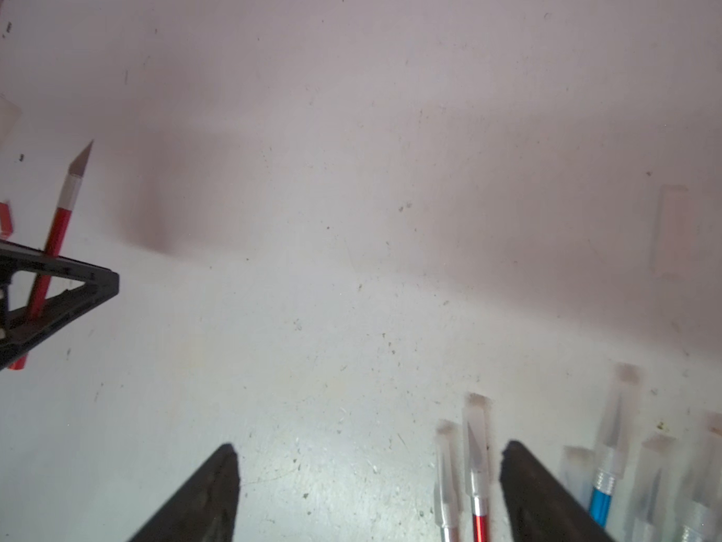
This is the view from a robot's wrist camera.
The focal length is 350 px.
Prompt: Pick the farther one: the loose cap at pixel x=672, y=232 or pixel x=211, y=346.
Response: pixel x=211, y=346

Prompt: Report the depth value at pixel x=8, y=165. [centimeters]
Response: 42.2

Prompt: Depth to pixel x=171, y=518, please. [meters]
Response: 0.066

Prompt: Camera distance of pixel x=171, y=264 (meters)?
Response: 0.303

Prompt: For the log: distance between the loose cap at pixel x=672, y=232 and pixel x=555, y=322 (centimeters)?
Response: 7.1

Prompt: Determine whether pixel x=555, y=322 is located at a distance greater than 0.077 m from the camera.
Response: yes

